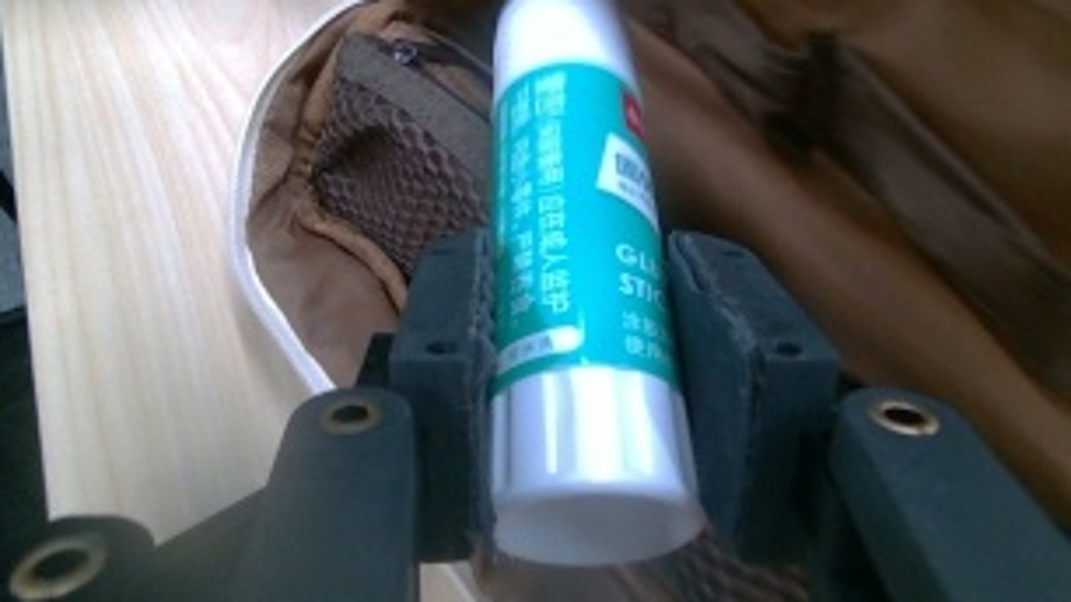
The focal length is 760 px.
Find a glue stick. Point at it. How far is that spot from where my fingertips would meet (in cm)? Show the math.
Where the fingertips would meet: pixel (573, 292), depth ≈ 11.2 cm
Glue stick: pixel (589, 428), depth ≈ 8.1 cm
Forward = object depth − fingertip depth = 8.1 − 11.2 = -3.1 cm
Right of the fingertips ≈ -0.1 cm
Down from the fingertips ≈ 1.3 cm
Total distance = √(forward² + right² + down²) = √((-3.1)² + (-0.1)² + 1.3²) = 3.4 cm
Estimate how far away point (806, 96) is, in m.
0.14
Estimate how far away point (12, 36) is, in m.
0.25
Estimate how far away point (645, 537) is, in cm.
8.4
